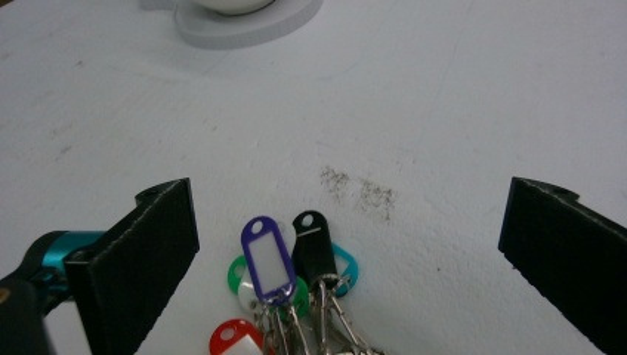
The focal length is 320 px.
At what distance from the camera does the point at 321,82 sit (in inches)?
10.34

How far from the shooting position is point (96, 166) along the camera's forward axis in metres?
0.243

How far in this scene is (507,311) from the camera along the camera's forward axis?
0.143 m

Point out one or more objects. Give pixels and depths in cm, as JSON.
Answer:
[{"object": "tags", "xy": [277, 275], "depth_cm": 15.4}]

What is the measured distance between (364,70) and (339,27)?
76mm

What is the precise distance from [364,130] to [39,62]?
15.40 inches

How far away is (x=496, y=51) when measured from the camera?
0.826ft

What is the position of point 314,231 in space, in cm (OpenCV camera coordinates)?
(0.0, 2.9, 16.9)

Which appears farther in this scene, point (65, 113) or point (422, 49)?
point (65, 113)

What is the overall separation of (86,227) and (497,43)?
0.332m

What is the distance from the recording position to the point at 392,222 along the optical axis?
17.7cm

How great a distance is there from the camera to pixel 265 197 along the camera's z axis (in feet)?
0.660

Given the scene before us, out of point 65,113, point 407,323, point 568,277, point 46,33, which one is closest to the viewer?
point 568,277

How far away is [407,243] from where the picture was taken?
169 millimetres

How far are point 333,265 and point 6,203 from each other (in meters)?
0.249

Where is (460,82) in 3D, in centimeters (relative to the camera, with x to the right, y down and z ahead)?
(10.9, -7.0, 23.7)

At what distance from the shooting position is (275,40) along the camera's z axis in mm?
313

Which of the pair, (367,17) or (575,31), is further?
(367,17)
